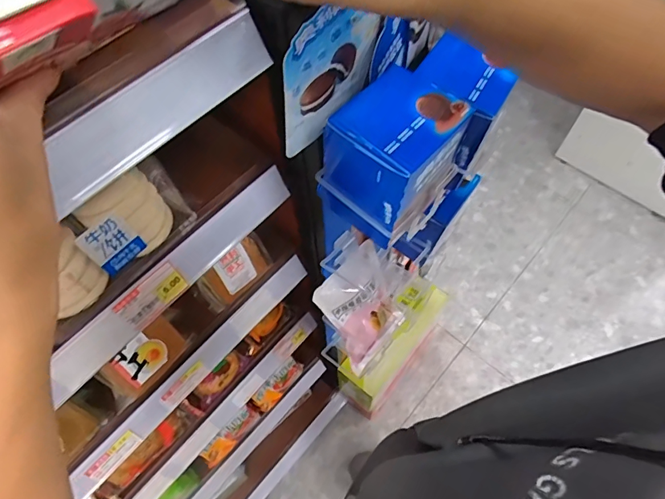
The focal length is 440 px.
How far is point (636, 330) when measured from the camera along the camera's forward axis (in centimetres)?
154.6

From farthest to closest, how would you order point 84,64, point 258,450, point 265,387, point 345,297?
1. point 258,450
2. point 265,387
3. point 345,297
4. point 84,64

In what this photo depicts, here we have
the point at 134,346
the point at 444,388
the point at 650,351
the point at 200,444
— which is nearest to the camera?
the point at 650,351

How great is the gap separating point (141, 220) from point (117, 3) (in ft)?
0.619

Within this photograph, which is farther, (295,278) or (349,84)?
(295,278)

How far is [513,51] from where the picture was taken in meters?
0.268

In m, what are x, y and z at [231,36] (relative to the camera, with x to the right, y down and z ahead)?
(-0.075, -0.158, 0.328)

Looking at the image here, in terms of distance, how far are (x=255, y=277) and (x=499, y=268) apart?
135.1cm

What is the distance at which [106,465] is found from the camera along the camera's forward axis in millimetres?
533

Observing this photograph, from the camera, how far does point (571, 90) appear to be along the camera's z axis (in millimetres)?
301

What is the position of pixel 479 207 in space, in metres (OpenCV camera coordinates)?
(0.611, -0.175, 1.845)

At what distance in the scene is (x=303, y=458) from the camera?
138.2 centimetres

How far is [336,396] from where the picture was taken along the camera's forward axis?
1.375 meters

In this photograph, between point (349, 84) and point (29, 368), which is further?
point (349, 84)

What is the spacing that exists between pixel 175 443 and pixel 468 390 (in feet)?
3.559

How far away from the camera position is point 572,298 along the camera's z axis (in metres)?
1.677

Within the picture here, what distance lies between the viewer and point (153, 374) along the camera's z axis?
1.741 feet

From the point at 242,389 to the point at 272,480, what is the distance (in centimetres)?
70.5

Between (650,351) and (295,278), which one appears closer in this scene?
(650,351)

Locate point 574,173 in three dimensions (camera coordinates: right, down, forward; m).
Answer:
(1.090, -0.342, 1.991)

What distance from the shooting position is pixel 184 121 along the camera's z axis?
0.367 m

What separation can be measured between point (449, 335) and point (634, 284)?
2.766 feet

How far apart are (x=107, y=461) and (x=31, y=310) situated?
419 millimetres
